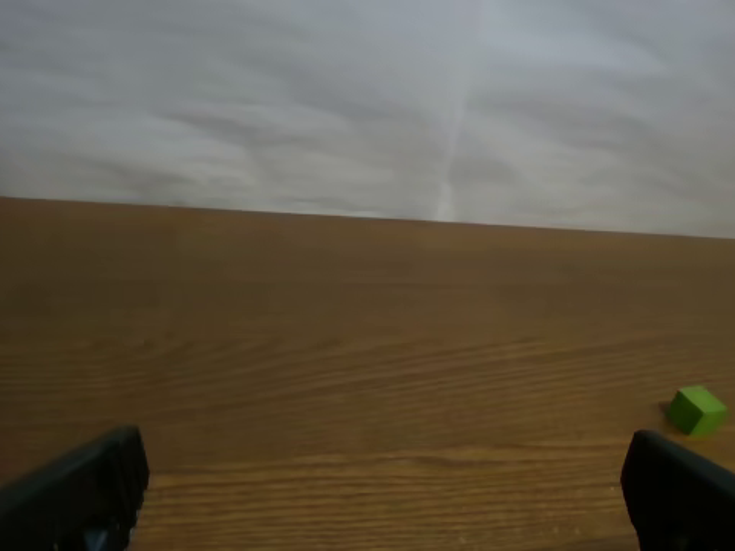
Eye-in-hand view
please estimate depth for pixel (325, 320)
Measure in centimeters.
I'd say 44.0 centimeters.

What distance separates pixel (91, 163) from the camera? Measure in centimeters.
Pixel (91, 163) sits about 56.6 centimeters away.

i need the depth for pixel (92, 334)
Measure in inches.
Close to 15.0 inches.

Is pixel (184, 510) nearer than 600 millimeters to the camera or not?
Yep.

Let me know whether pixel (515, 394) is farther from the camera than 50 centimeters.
Nope.

